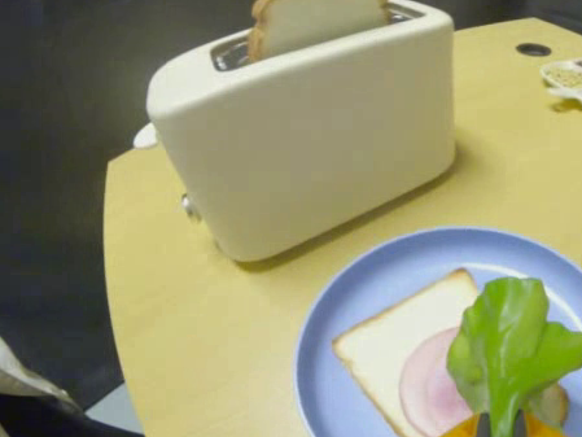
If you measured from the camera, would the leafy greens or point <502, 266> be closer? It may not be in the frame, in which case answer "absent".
Closer: the leafy greens
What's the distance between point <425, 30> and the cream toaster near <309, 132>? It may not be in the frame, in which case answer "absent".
10.8 cm or so.
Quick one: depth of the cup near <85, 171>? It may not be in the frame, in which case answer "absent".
absent
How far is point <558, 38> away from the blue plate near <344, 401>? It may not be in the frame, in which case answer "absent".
roughly 71.7 cm
